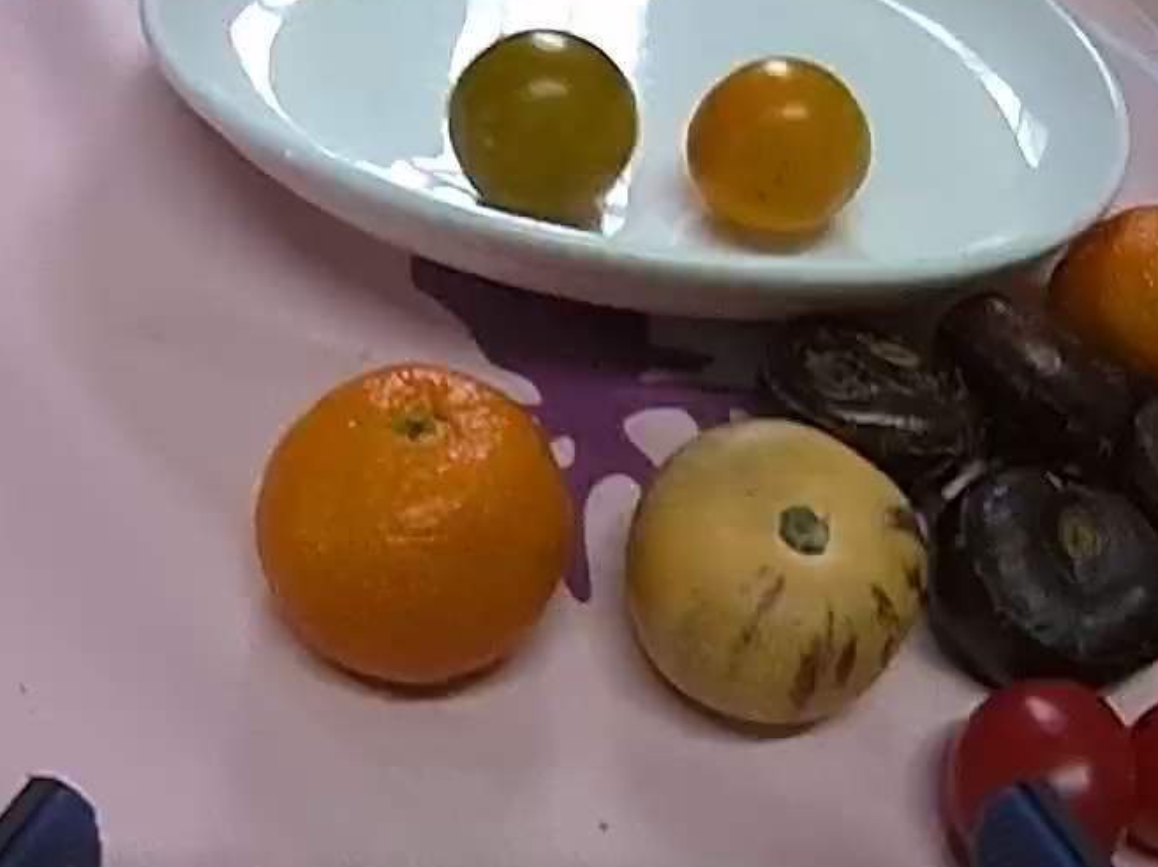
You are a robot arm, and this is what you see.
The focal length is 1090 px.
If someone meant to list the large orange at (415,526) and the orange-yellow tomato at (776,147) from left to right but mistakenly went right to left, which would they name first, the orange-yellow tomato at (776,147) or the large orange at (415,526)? The orange-yellow tomato
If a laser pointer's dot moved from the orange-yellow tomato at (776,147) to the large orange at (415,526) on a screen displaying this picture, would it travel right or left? Left
